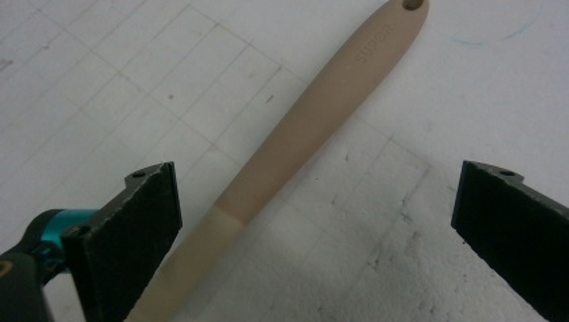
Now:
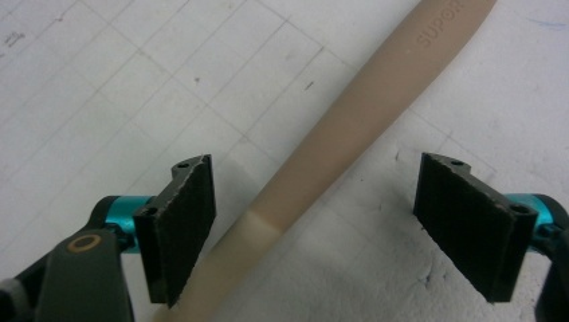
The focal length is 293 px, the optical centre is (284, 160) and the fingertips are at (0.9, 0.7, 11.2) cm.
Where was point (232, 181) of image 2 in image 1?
[202, 184]
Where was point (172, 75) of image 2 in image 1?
[148, 94]
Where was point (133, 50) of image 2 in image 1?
[113, 72]
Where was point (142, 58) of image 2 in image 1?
[122, 79]
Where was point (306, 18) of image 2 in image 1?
[266, 41]
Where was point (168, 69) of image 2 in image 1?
[145, 88]
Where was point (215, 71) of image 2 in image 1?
[187, 89]
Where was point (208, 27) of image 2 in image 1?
[181, 51]
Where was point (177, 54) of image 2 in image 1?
[153, 75]
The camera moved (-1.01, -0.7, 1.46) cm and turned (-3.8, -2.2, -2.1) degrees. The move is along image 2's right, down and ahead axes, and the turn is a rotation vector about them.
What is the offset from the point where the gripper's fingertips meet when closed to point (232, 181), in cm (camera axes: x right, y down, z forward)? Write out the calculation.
Match in image 1: (202, 184)
Lens distortion: small
With the camera's turn undone = (202, 184) rotated by (3.8, 2.2, 2.1) degrees = (214, 162)
Shift in y = 162 − 181 = -19 px
Pixels from centre = 162 − 160 = 2 px
Depth = (focal length × move down − pixels from centre × move ahead) ÷ shift = (293 × (-0.7) − 2 × 1.46) ÷ (-19) = (-205.1 − 2.92) ÷ (-19) = -208.02 ÷ (-19) = 10.9 cm
Right of the camera = (x − centre x) × depth ÷ focal length = (232 − 284) × 10.9 ÷ 293 = -1.9 cm
Down from the camera = (y − centre y) × depth ÷ focal length = (181 − 160) × 10.9 ÷ 293 = 0.8 cm
Offset = (right, down, depth) − fingertips = (-1.9, 0.8, 10.9) − (0.9, 0.7, 11.2) = (-2.8, 0.1, -0.3) cm
Between the fingers? maybe
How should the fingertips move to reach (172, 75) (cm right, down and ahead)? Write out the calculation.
Match in image 1: (148, 94)
Lens distortion: small
With the camera's turn undone = (148, 94) rotated by (3.8, 2.2, 2.1) degrees = (162, 70)
Shift in x = 162 − 172 = -10 px
Pixels from centre = 162 − 284 = -122 px
Depth = (focal length × move right − pixels from centre × move ahead) ÷ shift = (293 × (-1.01) − (-122) × 1.46) ÷ (-10) = (-295.93 − (-178.12)) ÷ (-10) = -117.81 ÷ (-10) = 11.8 cm
Right of the camera = (x − centre x) × depth ÷ focal length = (172 − 284) × 11.8 ÷ 293 = -4.5 cm
Down from the camera = (y − centre y) × depth ÷ focal length = (75 − 160) × 11.8 ÷ 293 = -3.4 cm
Offset = (right, down, depth) − fingertips = (-4.5, -3.4, 11.8) − (0.9, 0.7, 11.2) = (-5.4, -4.1, 0.6) cm
Between the fingers? no
